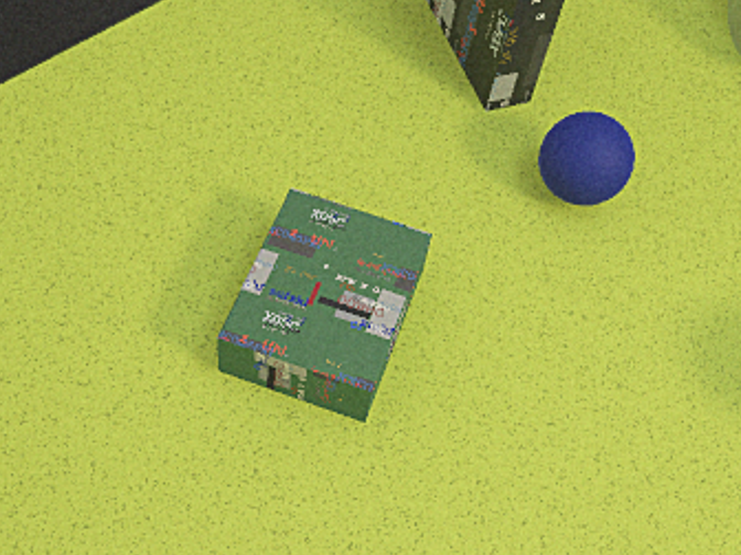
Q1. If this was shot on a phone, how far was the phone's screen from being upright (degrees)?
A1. 56 deg

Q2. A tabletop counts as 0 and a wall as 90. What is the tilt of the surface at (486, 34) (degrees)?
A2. 90 deg

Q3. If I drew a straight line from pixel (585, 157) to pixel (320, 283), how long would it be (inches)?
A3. 4.9 inches

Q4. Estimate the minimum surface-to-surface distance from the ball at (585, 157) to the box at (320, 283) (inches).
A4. 2.5 inches

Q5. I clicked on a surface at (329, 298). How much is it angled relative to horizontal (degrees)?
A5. 0 deg

